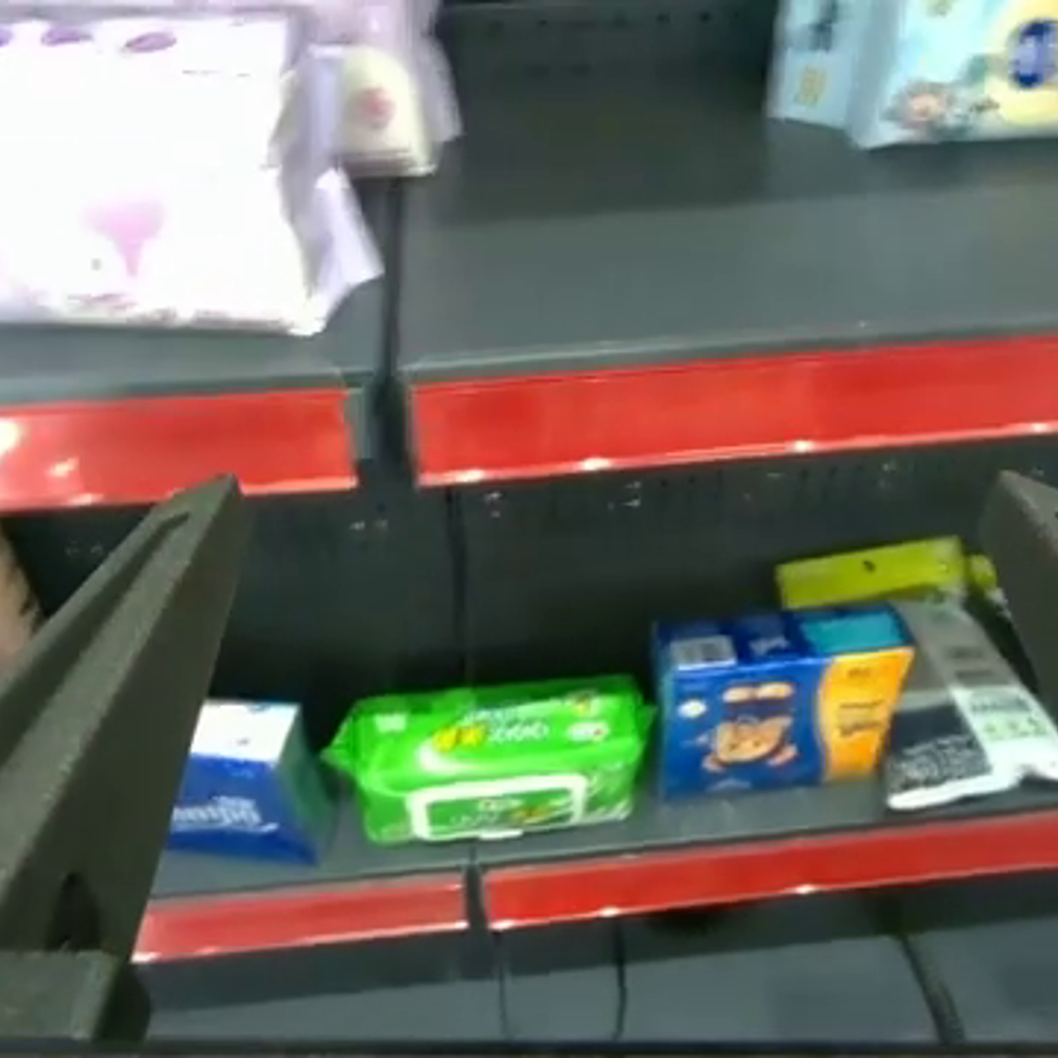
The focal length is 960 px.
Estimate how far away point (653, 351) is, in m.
0.38
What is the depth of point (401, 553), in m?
0.83
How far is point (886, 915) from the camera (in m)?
1.02
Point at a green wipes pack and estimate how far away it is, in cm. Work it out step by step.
Pixel: (492, 759)
Opposite edges: (343, 772), (648, 750)
Size in the image = √((648 − 343)² + (772 − 750)²) = 306 px
True size ≈ 19.9 cm
Depth = focal length × true size / size in the image = 960 × 19.9 / 306 = 62.4 cm
